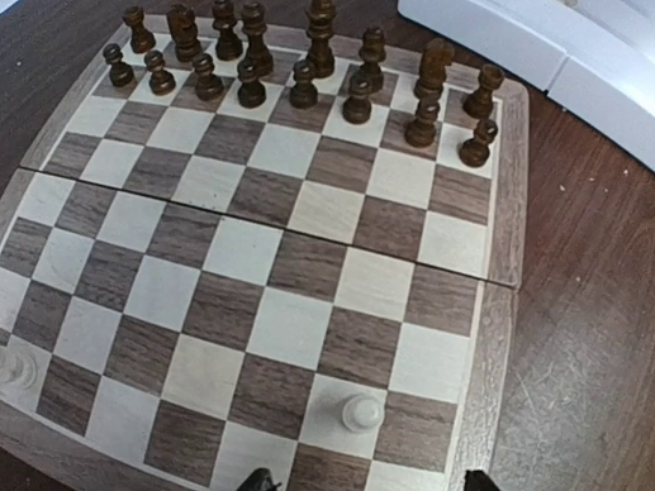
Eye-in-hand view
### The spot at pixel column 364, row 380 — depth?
About 168 millimeters

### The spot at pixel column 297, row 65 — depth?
About 206 millimeters

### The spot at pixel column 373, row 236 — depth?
About 194 millimeters

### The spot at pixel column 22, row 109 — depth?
About 267 millimeters

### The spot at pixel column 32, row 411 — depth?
About 158 millimeters

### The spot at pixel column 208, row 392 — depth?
About 165 millimeters

